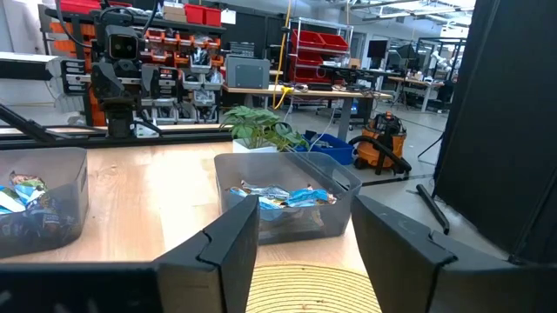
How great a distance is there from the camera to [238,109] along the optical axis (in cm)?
53.1

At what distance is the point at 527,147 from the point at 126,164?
2.025m

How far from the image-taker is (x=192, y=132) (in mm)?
762

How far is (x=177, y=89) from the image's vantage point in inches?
22.29

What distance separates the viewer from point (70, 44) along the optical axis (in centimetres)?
214.4

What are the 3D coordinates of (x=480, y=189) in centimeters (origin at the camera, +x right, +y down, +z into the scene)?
(140.8, 22.1, 194.2)

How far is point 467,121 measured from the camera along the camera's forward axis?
2.117 metres

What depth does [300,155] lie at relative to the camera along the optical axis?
18.76 inches

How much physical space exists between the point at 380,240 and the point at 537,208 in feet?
6.560

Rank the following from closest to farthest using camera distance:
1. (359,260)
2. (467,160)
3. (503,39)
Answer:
1. (359,260)
2. (503,39)
3. (467,160)

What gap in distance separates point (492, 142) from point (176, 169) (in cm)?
209.1

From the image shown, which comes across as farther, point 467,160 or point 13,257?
point 467,160

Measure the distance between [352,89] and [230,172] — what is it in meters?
2.793

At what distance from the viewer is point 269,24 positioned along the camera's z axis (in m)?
3.913

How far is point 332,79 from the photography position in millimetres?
3856

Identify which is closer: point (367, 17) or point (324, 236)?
point (324, 236)

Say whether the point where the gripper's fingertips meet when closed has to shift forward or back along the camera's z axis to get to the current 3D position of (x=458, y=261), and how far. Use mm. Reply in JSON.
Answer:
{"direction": "back", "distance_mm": 51}

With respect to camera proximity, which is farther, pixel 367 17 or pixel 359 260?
pixel 367 17

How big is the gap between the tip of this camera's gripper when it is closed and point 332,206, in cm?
26.7

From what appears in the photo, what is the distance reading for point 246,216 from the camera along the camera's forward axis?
0.083m

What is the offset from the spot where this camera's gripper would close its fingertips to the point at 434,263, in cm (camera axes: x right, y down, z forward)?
(2.2, 0.4, -5.0)

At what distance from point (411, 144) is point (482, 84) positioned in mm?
1954

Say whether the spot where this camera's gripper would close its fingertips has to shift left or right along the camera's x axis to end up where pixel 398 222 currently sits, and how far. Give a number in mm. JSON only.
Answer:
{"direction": "right", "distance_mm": 23}

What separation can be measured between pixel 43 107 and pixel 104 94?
153.43 inches

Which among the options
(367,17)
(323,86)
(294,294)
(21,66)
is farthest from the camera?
(367,17)

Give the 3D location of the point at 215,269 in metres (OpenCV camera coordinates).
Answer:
(-0.013, 0.022, 0.055)

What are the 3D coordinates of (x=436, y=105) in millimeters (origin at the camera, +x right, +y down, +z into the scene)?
(3097, -1031, 5502)
